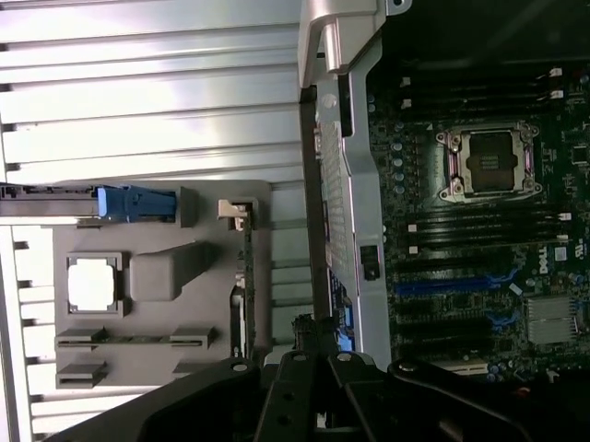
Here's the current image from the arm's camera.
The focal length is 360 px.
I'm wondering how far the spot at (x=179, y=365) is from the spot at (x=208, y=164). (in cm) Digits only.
20.4
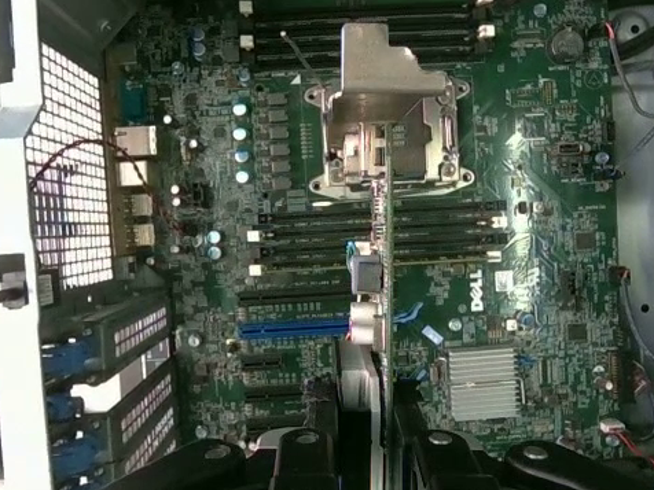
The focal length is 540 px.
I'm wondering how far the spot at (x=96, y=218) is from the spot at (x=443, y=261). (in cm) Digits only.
20.2
